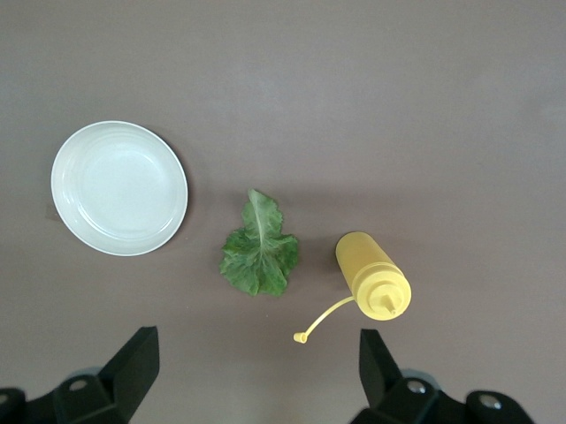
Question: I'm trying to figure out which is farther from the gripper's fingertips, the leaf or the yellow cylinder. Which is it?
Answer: the leaf

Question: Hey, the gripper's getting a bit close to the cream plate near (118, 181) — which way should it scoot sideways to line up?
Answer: left

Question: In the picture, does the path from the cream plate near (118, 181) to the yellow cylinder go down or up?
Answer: down

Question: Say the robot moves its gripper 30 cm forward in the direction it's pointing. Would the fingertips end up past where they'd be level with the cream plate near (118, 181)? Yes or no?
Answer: no

